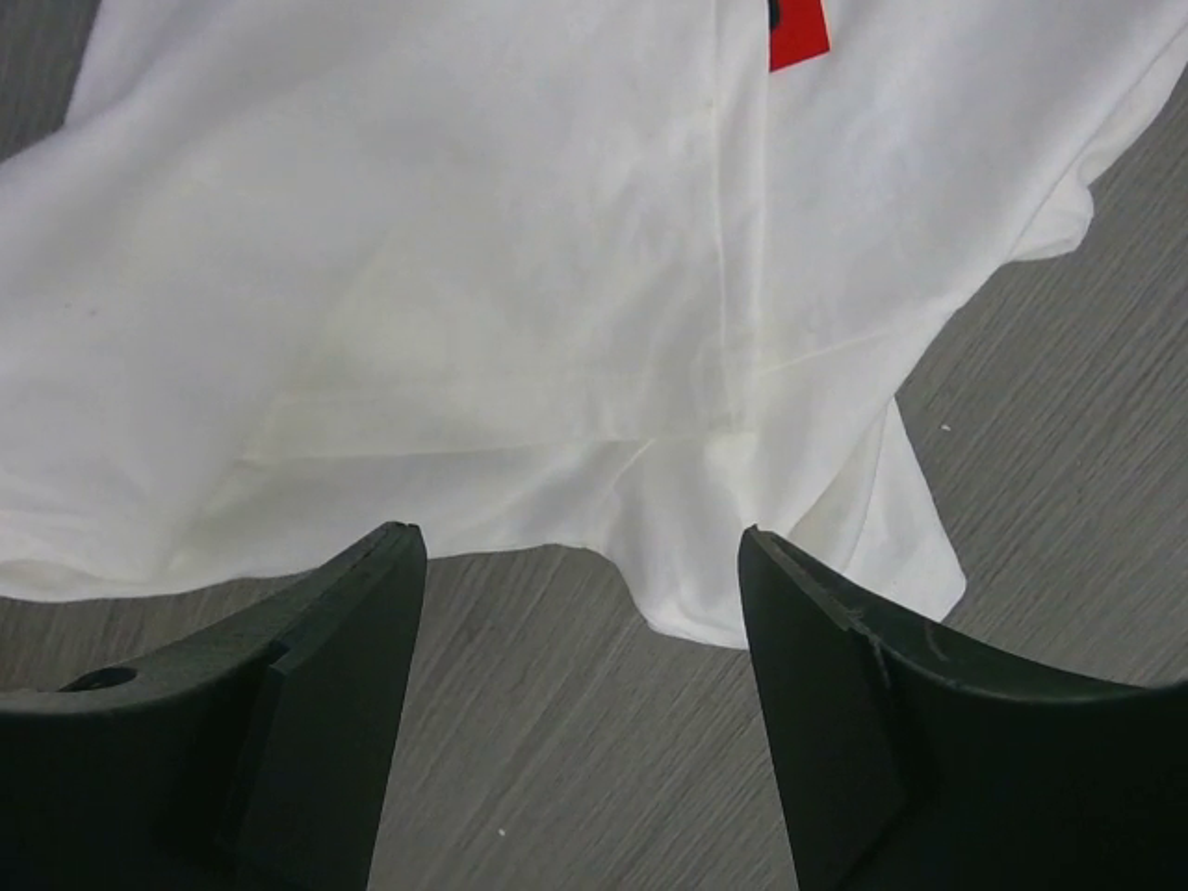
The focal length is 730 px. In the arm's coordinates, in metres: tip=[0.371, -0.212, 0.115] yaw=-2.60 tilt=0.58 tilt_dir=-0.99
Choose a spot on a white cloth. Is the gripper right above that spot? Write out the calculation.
White cloth: at (938, 147)
Going straight down, the gripper lands at: (589, 416)
Error right in the picture ≈ 0.102 m
Error up in the picture ≈ 0.084 m
Picture right, in the arm's axes = (cos(yaw), sin(yaw)) = (cos(-2.60), sin(-2.60)) = (-0.857, -0.516)
Picture up, in the arm's axes = (-sin(yaw), cos(yaw)) = (0.516, -0.857)
Move = error right * picture right + error up * picture up = 0.102 * (-0.857, -0.516) + 0.084 * (0.516, -0.857) = (-0.044, -0.125) m
Goal = tip + move = (0.371, -0.212) + (-0.044, -0.125) = (0.327, -0.337) m
Length of the move = sqrt((-0.044)^2 + (-0.125)^2) = 0.133 m
Lined up (within 0.02 m)? 0.133 >= 0.02, so no
